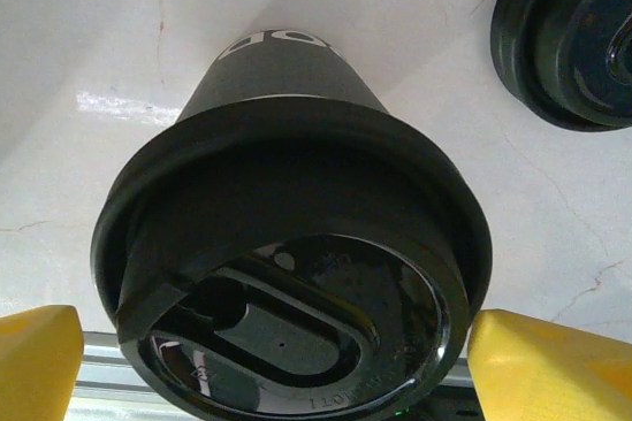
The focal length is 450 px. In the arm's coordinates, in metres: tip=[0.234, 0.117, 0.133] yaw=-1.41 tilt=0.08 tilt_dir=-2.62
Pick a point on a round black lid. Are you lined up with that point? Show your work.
Round black lid: at (289, 293)
Going straight down, the gripper lands at: (275, 328)
Gap right in the picture ≈ 0.002 m
Gap up in the picture ≈ 0.016 m
Picture right, in the arm's axes = (cos(yaw), sin(yaw)) = (cos(-1.41), sin(-1.41)) = (0.160, -0.987)
Picture up, in the arm's axes = (-sin(yaw), cos(yaw)) = (0.987, 0.160)
Move = gap right × picture right + gap up × picture up = 0.002 × (0.160, -0.987) + 0.016 × (0.987, 0.160) = (0.016, 0.001) m
New position = tip + move = (0.234, 0.117) + (0.016, 0.001) = (0.250, 0.118) m
Distance to move = √(0.016² + 0.001²) = 0.016 m
Lined up (within 0.02 m)? 0.016 < 0.02, so yes
